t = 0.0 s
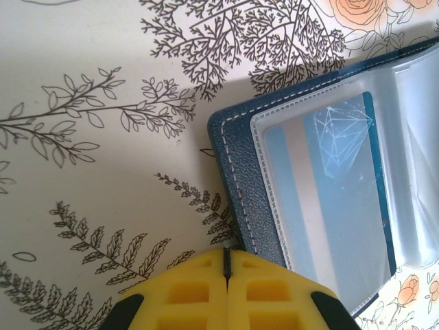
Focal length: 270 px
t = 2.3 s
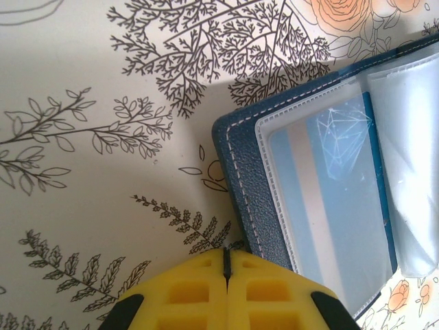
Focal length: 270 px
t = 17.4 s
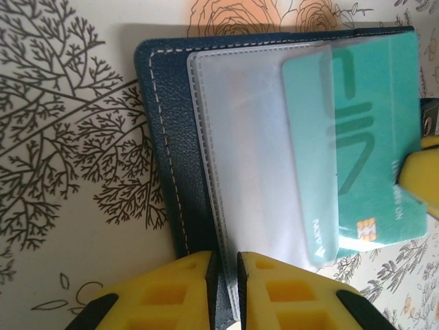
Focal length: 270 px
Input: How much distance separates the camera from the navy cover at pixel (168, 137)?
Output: The camera sees the navy cover at pixel (168, 137) at a depth of 7.6cm.
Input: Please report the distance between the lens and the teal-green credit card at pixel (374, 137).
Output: The teal-green credit card at pixel (374, 137) has a depth from the camera of 10.5cm.
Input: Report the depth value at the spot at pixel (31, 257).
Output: Along the camera's viewing axis, the spot at pixel (31, 257) is 6.6cm out.
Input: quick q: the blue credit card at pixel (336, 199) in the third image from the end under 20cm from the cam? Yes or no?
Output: Yes.
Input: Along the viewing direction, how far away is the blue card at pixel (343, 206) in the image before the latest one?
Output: Measured from the camera, the blue card at pixel (343, 206) in the image before the latest one is 10.3cm away.
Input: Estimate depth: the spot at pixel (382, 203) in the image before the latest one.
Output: From where the picture was taken, the spot at pixel (382, 203) in the image before the latest one is about 11.5cm away.
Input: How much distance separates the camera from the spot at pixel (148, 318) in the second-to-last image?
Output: The camera is separated from the spot at pixel (148, 318) in the second-to-last image by 5.5cm.
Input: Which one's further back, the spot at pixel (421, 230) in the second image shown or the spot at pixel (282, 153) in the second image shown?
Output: Between the spot at pixel (421, 230) in the second image shown and the spot at pixel (282, 153) in the second image shown, the object deeper in the scene is the spot at pixel (421, 230) in the second image shown.
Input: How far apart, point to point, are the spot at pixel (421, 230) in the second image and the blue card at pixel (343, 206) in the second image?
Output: A straight line from the spot at pixel (421, 230) in the second image to the blue card at pixel (343, 206) in the second image would be 4.4cm long.
